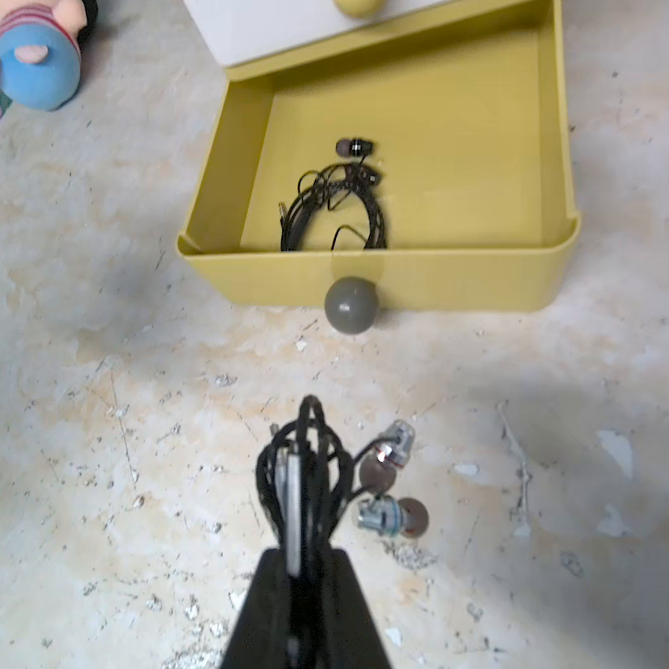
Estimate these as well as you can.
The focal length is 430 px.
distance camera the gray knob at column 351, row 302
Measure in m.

Close to 0.215m.

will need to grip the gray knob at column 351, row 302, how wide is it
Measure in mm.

Close to 27mm.

